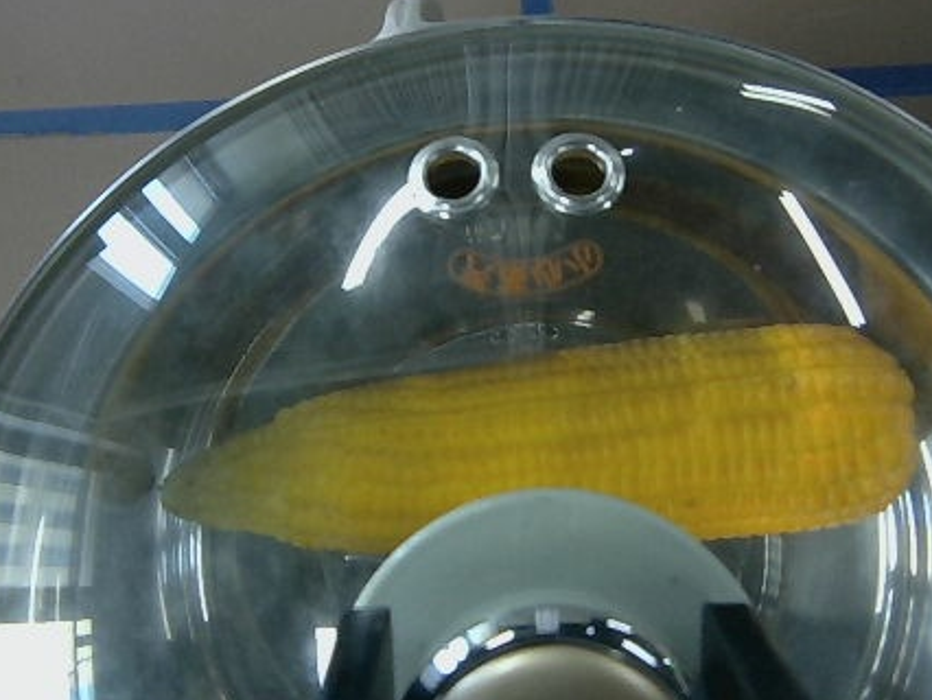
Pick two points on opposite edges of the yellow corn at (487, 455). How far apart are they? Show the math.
True size ≈ 16.8 cm
Opposite edges: (166, 486), (911, 416)
Apparent size = sqrt((911 - 166)^2 + (486 - 416)^2) = 748 px
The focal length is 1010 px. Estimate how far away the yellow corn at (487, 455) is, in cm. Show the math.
Depth = focal length * true size / apparent size = 1010 * 16.8 / 748 = 22.7 cm
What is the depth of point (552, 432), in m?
0.228
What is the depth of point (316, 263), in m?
0.228
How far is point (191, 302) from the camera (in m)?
0.218
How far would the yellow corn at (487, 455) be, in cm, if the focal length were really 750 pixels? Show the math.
Depth = focal length * true size / apparent size = 750 * 16.8 / 748 = 16.8 cm
